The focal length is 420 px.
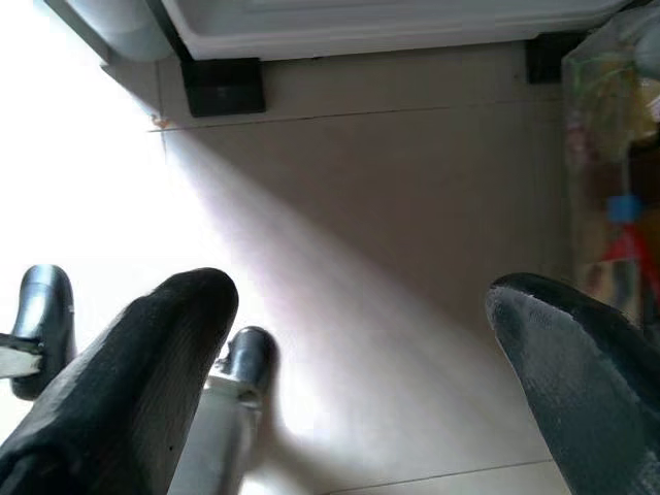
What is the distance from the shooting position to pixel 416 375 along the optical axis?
2.125ft

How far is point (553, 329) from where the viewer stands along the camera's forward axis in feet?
0.252

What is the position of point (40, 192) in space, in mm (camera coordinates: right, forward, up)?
(-437, 621, 77)

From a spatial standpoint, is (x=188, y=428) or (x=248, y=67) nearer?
(x=188, y=428)

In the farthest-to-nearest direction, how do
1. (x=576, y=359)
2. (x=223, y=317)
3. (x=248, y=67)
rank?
(x=248, y=67), (x=223, y=317), (x=576, y=359)

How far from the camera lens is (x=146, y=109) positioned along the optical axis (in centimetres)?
63.1

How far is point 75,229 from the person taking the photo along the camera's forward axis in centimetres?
62.1

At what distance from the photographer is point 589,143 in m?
0.542

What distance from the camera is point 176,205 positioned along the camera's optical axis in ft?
2.071

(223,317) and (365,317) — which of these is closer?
(223,317)

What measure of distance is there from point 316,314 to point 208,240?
0.198m

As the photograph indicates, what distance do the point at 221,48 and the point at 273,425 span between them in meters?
0.549

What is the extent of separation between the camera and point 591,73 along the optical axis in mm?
525

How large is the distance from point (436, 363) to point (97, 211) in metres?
0.569

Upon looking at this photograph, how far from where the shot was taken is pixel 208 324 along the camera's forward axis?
87 millimetres

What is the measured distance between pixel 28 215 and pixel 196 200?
0.249 m

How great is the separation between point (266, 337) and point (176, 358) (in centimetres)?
58.2

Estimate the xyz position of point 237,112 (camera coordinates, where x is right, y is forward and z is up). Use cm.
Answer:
(-14.1, 62.4, 19.6)

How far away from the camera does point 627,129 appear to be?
1.654 ft

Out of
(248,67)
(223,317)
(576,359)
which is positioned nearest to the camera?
(576,359)

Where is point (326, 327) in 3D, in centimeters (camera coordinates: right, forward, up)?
(-0.7, 64.0, -12.9)

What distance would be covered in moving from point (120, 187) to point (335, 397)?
1.506 feet
